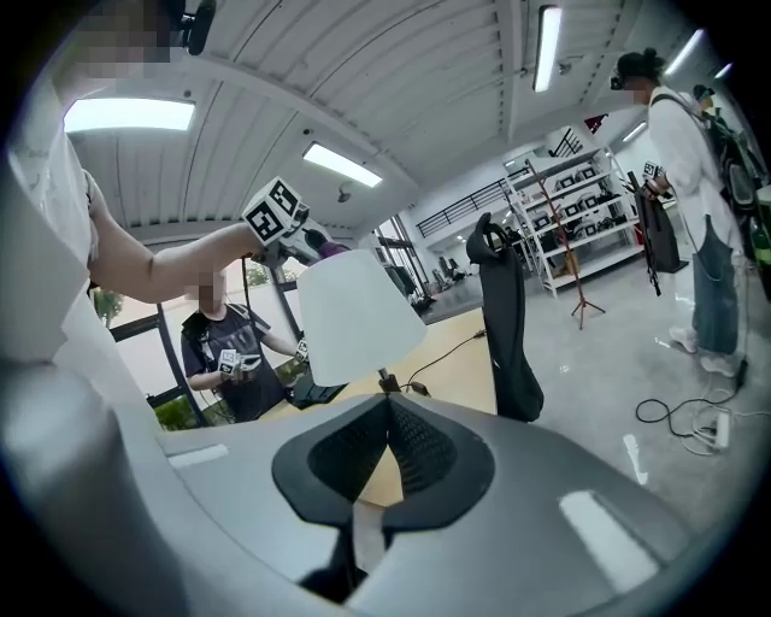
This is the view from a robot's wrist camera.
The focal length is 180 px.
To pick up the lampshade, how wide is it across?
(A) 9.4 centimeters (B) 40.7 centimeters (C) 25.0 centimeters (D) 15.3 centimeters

D

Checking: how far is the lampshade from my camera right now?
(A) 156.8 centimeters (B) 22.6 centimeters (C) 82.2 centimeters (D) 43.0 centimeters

B

